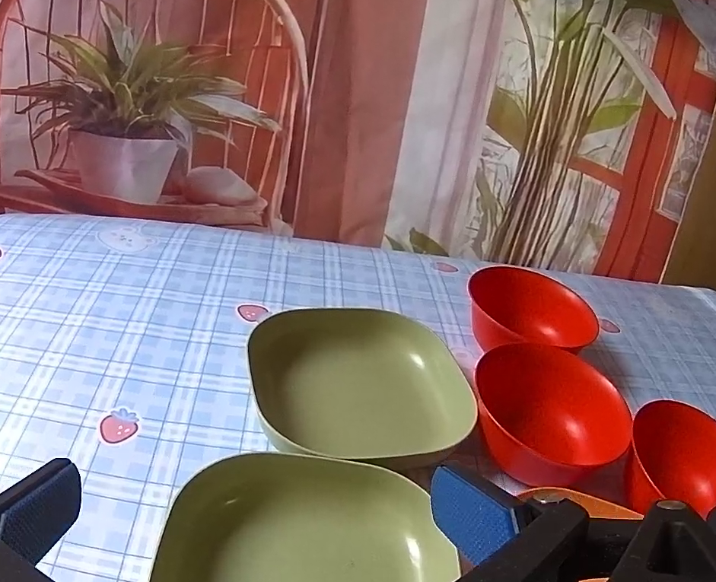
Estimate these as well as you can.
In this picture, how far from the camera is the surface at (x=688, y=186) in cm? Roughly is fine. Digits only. 67
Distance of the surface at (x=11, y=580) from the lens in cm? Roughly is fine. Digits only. 6
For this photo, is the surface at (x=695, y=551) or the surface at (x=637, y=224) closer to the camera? surface at (x=695, y=551)
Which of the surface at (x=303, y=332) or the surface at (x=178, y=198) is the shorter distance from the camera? surface at (x=303, y=332)
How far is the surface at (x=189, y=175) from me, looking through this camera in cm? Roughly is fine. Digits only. 68
